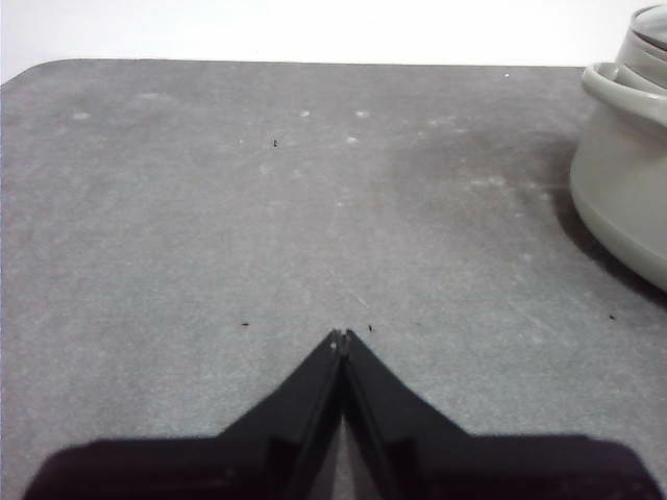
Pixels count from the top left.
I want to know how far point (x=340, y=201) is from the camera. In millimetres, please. 385 millimetres
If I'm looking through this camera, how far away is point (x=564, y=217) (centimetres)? 37.8 centimetres
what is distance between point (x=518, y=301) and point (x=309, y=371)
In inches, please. 8.9 inches
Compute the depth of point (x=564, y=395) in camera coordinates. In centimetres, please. 24.4 centimetres
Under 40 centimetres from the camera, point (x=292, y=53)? no
